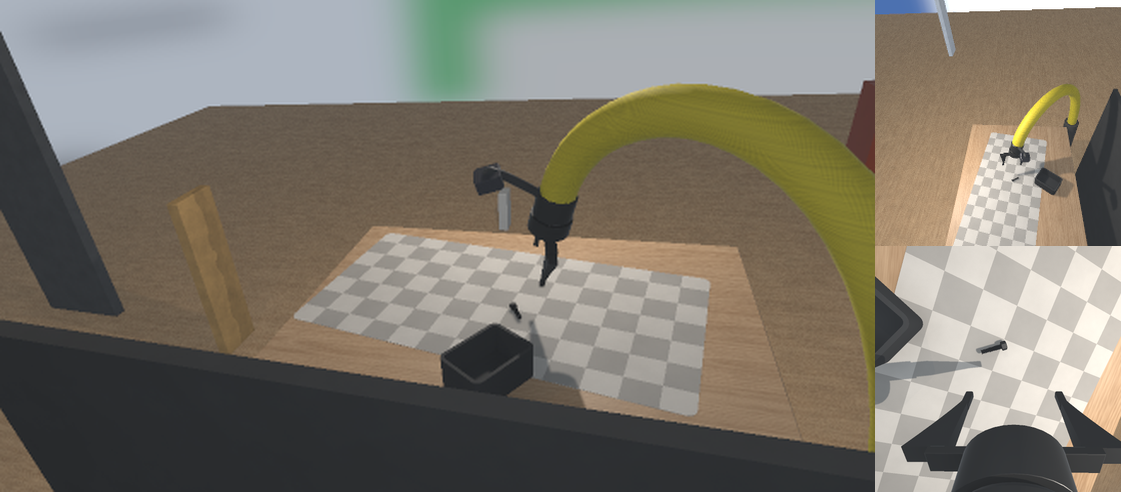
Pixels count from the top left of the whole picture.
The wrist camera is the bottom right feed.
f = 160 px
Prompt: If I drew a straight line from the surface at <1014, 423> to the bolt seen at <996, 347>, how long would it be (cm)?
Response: About 14.3 centimetres.

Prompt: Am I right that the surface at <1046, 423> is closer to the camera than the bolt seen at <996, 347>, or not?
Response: Nope.

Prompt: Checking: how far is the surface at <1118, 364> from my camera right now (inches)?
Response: Somewhere near 11.8 inches.

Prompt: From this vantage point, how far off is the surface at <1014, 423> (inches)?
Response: 11.6 inches from the camera.

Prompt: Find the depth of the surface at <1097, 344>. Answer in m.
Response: 0.282 metres.

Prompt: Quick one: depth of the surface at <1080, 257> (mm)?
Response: I'd estimate 242 millimetres.

